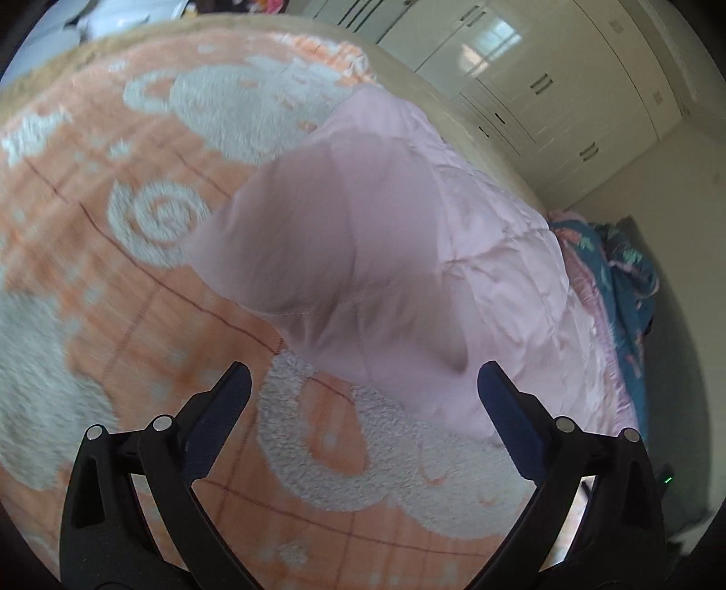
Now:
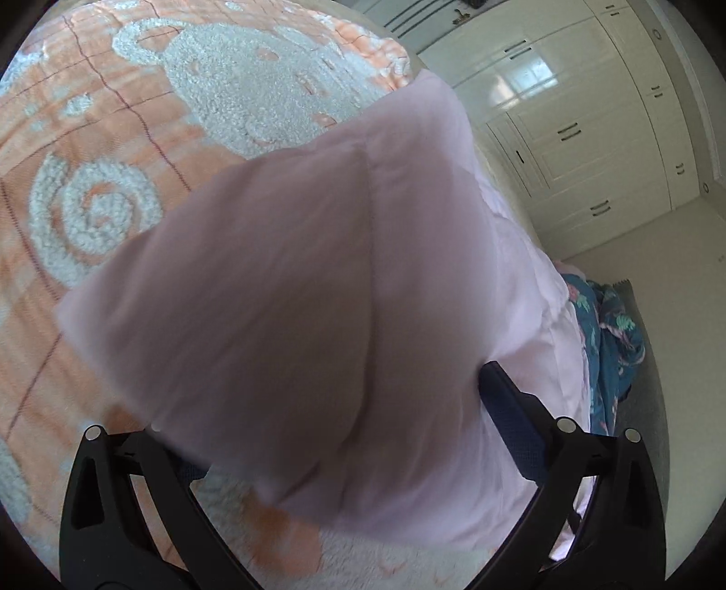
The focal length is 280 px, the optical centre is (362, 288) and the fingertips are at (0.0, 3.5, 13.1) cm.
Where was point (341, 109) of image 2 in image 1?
[318, 114]
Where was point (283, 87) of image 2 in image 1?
[268, 108]
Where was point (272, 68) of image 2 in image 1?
[256, 95]
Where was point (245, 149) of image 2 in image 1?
[255, 161]
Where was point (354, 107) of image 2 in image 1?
[328, 110]
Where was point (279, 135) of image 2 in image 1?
[276, 145]
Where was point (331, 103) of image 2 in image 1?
[309, 112]
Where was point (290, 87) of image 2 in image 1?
[274, 107]
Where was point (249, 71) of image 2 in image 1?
[239, 101]
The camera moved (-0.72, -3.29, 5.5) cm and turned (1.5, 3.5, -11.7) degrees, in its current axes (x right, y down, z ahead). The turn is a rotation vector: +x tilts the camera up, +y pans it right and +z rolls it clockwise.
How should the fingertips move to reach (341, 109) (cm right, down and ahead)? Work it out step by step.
Same point in image 1: (318, 114)
Lens distortion: too large to triangulate
Depth ≈ 23.0 cm
Right of the camera ≈ -2.1 cm
Down from the camera ≈ -17.3 cm
Offset = (right, down, depth) - fingertips = (-2.1, -17.3, 23.0) - (0.0, 3.5, 13.1) = (-2.1, -20.8, 9.9) cm
Between the fingers? no
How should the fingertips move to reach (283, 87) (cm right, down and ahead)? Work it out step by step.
Same point in image 1: (268, 108)
Lens distortion: too large to triangulate
Depth ≈ 17.8 cm
Right of the camera ≈ -6.5 cm
Down from the camera ≈ -16.4 cm
Offset = (right, down, depth) - fingertips = (-6.5, -16.4, 17.8) - (0.0, 3.5, 13.1) = (-6.5, -19.9, 4.7) cm
Between the fingers? no
